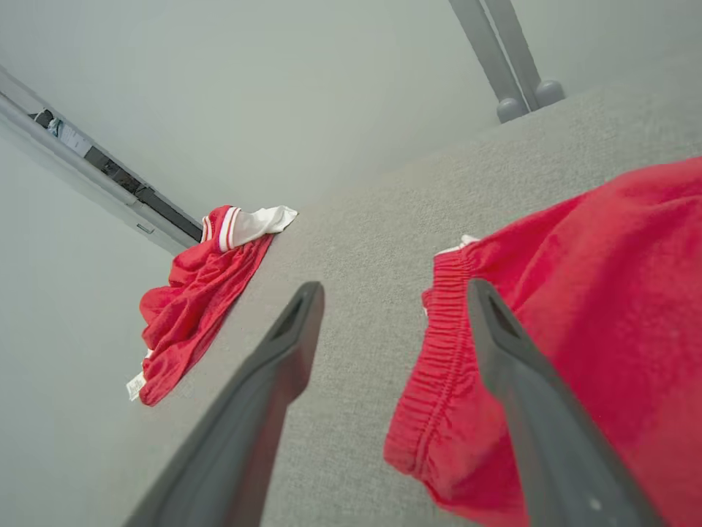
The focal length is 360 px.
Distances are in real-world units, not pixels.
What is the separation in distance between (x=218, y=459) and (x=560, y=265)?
0.118 metres

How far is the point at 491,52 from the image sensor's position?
55.2 centimetres

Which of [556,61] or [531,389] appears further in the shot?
[556,61]

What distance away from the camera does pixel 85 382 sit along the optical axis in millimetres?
777

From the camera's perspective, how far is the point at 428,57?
58.9 centimetres

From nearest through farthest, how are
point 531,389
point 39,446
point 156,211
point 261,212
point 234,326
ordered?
point 531,389, point 234,326, point 261,212, point 39,446, point 156,211

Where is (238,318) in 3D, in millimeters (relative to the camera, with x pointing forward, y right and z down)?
(413, -125, 61)

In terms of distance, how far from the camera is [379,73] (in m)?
0.637

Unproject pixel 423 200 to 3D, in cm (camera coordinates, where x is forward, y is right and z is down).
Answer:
(31.9, 6.5, -5.7)

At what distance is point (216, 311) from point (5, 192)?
25.80 inches

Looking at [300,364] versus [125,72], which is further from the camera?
[125,72]

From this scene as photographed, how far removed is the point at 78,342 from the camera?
789 millimetres

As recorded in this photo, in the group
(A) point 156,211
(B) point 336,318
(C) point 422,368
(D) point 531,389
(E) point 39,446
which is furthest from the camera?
(A) point 156,211

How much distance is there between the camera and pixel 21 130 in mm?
833

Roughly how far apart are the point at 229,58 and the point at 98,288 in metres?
0.575

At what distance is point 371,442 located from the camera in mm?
200

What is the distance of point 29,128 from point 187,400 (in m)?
0.862

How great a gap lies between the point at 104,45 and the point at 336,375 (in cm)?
87.2

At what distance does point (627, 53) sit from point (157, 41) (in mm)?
824

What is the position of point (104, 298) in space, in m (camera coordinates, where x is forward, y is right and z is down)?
(0.845, -0.554, 0.078)

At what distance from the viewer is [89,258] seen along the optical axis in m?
0.837

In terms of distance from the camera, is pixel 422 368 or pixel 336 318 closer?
pixel 422 368

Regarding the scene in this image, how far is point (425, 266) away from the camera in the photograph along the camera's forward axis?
0.256 metres
